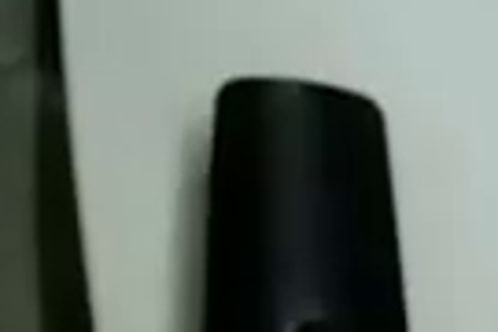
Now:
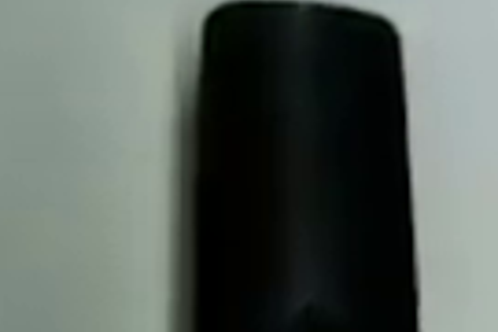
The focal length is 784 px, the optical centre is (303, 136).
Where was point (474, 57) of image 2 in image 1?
out of view
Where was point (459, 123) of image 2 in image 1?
out of view
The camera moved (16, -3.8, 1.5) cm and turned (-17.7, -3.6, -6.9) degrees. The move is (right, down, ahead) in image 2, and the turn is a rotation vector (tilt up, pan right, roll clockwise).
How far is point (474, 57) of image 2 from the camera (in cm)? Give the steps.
Match in image 1: out of view, so can't triangulate
Depth ~ 15.3 cm
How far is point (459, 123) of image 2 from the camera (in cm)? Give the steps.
Match in image 1: out of view, so can't triangulate
Depth ~ 14.8 cm
